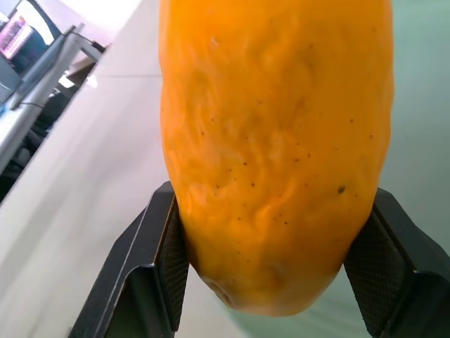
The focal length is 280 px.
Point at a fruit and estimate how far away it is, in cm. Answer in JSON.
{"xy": [274, 148], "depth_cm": 5.3}
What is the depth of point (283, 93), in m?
0.051
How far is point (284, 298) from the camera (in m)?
0.069
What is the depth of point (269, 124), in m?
0.052
